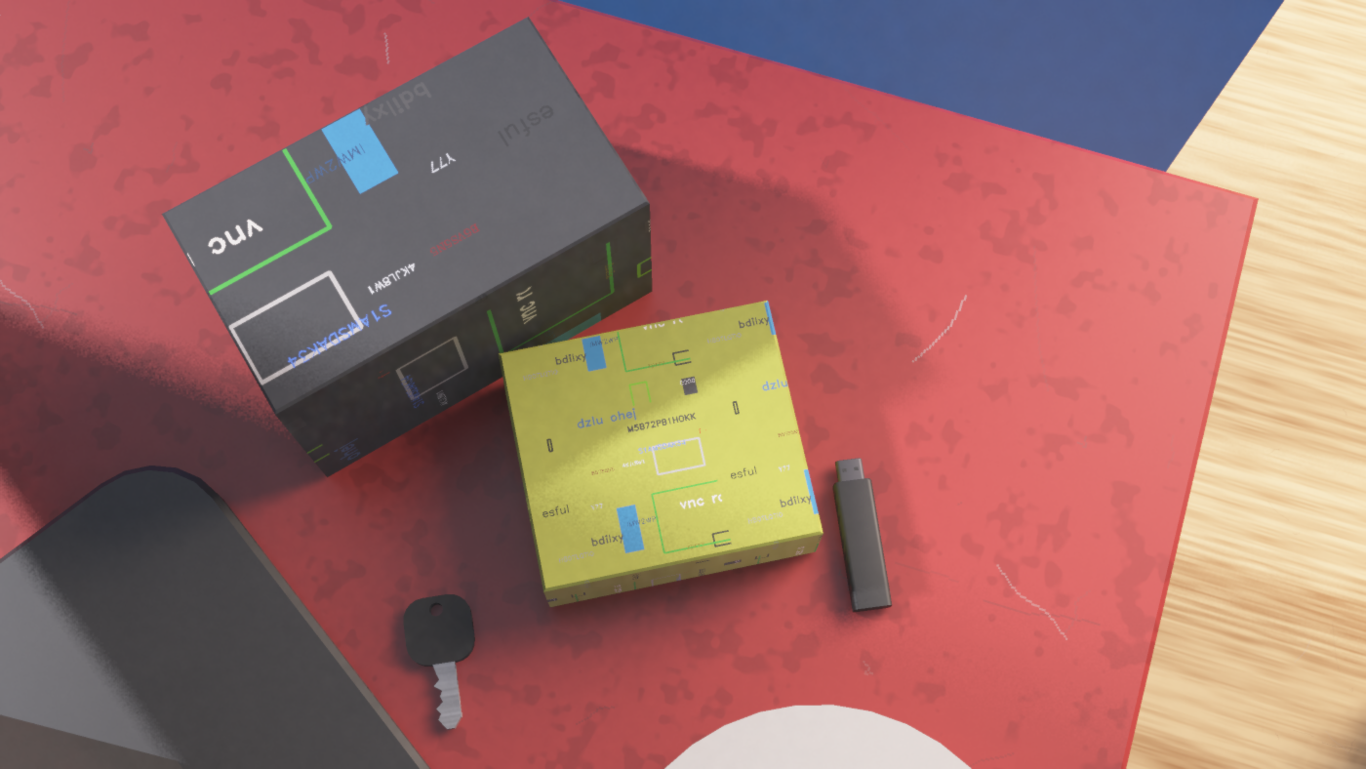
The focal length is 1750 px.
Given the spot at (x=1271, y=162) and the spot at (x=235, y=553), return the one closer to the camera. spot at (x=235, y=553)
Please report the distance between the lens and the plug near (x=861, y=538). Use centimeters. 52.7
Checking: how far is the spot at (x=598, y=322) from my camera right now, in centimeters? 55.1
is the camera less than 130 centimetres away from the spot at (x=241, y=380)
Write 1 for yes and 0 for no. 1
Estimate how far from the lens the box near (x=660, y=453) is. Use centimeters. 50.9
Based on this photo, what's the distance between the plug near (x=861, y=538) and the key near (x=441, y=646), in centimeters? 12.9
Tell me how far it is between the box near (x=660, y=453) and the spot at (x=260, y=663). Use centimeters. 13.2
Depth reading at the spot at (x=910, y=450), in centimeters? 54.1
